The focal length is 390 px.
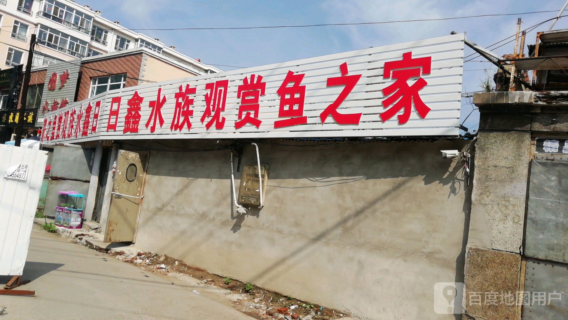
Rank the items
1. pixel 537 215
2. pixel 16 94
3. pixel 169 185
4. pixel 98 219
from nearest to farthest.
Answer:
1. pixel 537 215
2. pixel 169 185
3. pixel 98 219
4. pixel 16 94

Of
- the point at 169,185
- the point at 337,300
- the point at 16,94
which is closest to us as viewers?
the point at 337,300

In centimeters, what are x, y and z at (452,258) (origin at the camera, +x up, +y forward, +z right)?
(-142, 564, 244)

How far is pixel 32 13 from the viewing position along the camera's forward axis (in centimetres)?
3734

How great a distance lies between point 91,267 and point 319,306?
5172 millimetres

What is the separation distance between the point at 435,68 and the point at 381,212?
2414 mm

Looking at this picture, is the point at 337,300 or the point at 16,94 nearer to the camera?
the point at 337,300

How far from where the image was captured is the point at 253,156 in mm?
8633

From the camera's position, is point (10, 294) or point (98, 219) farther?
point (98, 219)

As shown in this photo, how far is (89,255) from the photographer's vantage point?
9.93 meters

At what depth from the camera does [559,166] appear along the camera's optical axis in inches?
198

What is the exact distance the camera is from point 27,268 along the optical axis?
736 cm

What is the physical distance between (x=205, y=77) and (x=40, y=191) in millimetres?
4476

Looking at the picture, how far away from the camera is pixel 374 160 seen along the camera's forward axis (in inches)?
265

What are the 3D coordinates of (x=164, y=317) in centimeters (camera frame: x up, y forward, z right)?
(-244, 604, -185)

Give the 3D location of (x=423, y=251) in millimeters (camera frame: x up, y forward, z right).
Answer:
(-1387, 5922, 2124)

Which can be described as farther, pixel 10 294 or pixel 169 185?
pixel 169 185

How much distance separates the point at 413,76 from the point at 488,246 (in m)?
2.68

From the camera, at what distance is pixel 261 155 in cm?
852

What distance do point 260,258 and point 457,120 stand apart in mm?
4625

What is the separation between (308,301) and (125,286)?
3.51 metres

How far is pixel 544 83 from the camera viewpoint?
6055 mm

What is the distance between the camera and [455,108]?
5.56m
